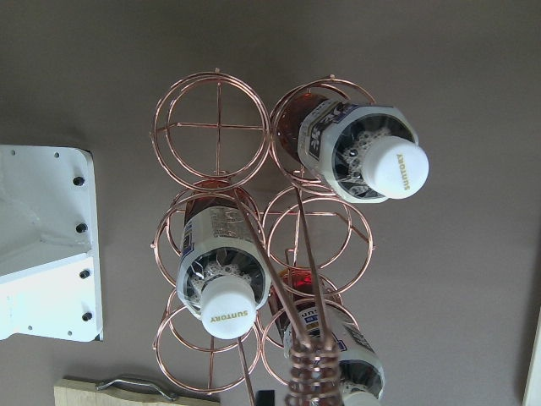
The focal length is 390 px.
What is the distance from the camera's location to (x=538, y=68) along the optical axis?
15.50 inches

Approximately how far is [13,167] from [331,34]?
1.368ft

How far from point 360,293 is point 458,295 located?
111mm

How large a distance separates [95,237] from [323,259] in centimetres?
28.9

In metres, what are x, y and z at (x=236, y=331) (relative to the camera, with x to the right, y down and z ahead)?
(-0.021, 0.077, 0.240)

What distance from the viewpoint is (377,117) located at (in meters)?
0.25

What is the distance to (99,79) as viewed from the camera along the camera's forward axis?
463 mm

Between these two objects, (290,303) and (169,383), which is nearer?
(290,303)

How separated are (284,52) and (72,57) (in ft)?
0.82

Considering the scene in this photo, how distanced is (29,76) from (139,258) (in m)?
0.26

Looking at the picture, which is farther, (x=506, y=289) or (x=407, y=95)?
(x=506, y=289)

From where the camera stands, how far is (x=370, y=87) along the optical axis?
1.381ft

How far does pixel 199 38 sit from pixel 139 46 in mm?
71

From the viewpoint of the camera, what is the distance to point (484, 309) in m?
0.45

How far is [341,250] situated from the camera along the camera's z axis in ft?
1.51

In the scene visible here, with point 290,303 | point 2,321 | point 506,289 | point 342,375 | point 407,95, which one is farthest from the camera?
point 2,321

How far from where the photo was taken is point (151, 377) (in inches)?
21.37

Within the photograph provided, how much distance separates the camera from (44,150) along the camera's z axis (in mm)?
481

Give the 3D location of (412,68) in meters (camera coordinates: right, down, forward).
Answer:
(0.149, -0.143, 0.411)

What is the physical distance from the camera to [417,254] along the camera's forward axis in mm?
452

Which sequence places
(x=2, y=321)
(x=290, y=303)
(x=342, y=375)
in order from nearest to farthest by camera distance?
(x=290, y=303) < (x=342, y=375) < (x=2, y=321)

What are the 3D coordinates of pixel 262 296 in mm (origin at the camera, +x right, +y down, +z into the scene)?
(-5, 59, 256)

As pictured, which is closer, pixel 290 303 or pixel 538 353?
pixel 290 303
